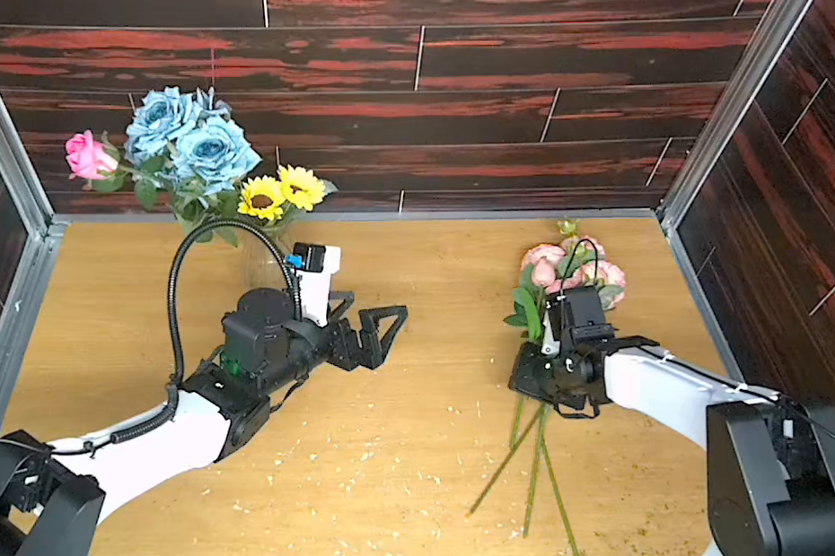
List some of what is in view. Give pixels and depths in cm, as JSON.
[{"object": "yellow sunflower small", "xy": [303, 186], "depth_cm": 96.2}, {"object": "magenta rose", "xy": [88, 158], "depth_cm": 74.4}]
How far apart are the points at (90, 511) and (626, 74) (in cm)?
97.3
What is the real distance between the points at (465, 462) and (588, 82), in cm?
61.6
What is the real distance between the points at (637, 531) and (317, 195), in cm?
62.4
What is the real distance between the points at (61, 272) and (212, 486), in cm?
49.6
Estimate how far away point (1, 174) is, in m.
1.140
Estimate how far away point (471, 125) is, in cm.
109.2
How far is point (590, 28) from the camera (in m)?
0.953
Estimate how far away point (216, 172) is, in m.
0.787
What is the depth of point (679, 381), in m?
0.590
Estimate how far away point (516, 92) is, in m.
1.038
